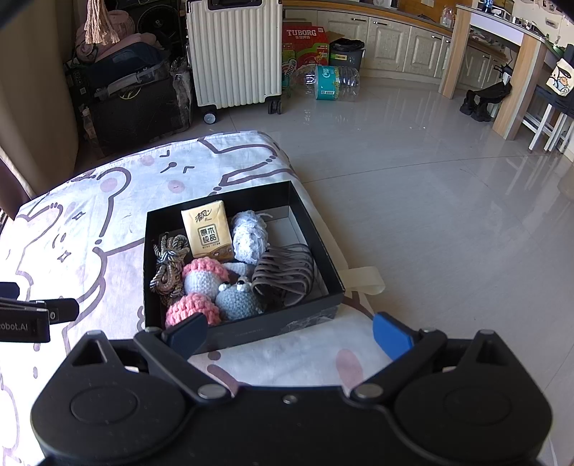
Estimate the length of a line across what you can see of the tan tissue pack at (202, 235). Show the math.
True size: about 5.2 cm
Endpoints: (188, 239), (229, 229)
Size in pixels = sqrt((229 - 188)^2 + (239 - 229)^2) = 42 px
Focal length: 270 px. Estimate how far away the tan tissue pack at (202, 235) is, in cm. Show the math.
Depth = focal length * true size / size in pixels = 270 * 5.2 / 42 = 33.4 cm
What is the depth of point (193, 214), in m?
0.307
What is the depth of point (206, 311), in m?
0.233
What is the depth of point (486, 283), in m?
0.537
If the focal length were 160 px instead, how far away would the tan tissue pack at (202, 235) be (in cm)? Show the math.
Depth = focal length * true size / size in pixels = 160 * 5.2 / 42 = 19.8 cm
